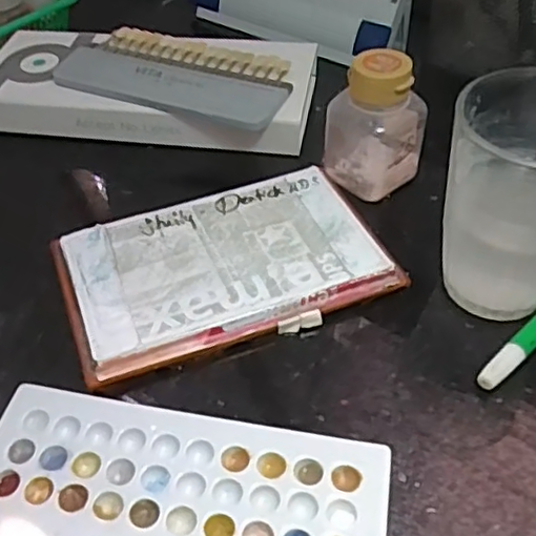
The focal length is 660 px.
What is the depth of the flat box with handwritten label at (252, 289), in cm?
32.1
